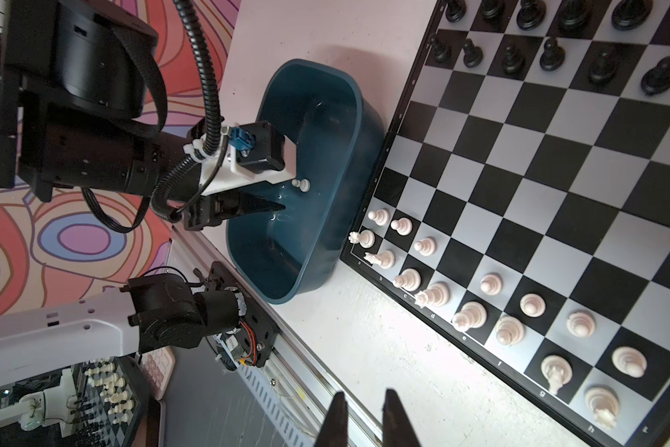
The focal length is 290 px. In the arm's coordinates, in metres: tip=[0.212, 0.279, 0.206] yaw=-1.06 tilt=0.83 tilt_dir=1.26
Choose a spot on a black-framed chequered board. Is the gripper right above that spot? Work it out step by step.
Black-framed chequered board: at (610, 195)
Spot straight below the gripper: (483, 326)
Offset right in the image ~ 0.085 m
Offset up in the image ~ 0.089 m
Image right, in the arm's axes = (cos(yaw), sin(yaw)) = (cos(-1.06), sin(-1.06)) = (0.489, -0.872)
Image up, in the arm's axes = (-sin(yaw), cos(yaw)) = (0.872, 0.489)
Move = offset right * image right + offset up * image up = 0.085 * (0.489, -0.872) + 0.089 * (0.872, 0.489) = (0.119, -0.031) m
New position = tip + move = (0.212, 0.279) + (0.119, -0.031) = (0.331, 0.248) m
Length of the move = sqrt(0.119**2 + (-0.031)**2) = 0.123 m
Lined up (within 0.02 m)? 0.123 >= 0.02, so no
